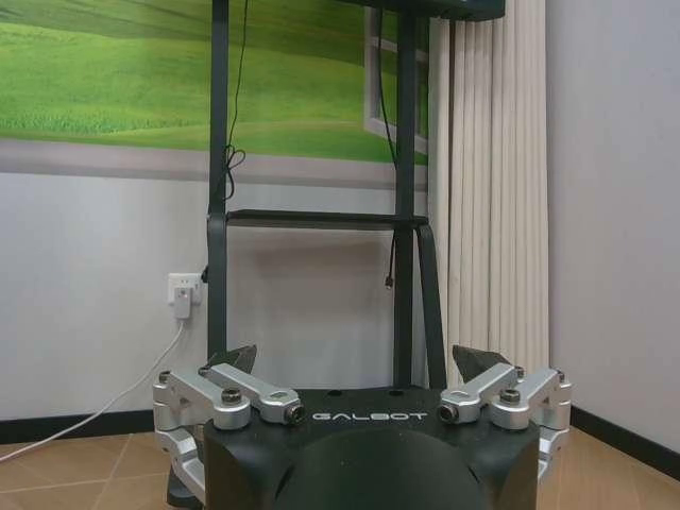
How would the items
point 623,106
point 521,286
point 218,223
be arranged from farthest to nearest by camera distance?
point 521,286 → point 623,106 → point 218,223

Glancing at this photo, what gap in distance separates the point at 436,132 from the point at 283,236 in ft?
1.777

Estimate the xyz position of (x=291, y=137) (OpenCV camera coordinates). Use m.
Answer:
(-0.131, -0.358, 1.209)

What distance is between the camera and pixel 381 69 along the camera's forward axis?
4.162 ft

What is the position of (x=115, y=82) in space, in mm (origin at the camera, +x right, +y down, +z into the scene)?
(-585, -472, 1088)

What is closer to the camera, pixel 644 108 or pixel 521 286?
pixel 644 108

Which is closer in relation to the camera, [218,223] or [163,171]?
[218,223]

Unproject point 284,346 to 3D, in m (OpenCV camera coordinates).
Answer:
(-0.155, 0.253, 1.225)

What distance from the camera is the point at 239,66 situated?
1165 mm

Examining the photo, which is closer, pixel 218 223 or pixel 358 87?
pixel 218 223

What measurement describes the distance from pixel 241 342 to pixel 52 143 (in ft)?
2.349

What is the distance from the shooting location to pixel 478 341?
122.7cm

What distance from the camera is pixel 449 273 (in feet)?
3.943

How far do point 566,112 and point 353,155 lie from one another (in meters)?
0.645

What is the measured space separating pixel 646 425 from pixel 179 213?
4.302ft

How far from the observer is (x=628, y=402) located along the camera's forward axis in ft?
3.484

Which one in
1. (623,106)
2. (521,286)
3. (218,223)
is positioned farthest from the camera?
(521,286)

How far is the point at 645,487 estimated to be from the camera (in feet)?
3.040

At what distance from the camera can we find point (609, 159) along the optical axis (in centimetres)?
110.4

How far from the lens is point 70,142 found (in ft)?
3.503

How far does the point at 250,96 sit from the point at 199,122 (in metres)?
0.162

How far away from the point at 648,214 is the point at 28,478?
5.083 feet

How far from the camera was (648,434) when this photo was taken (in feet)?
3.324
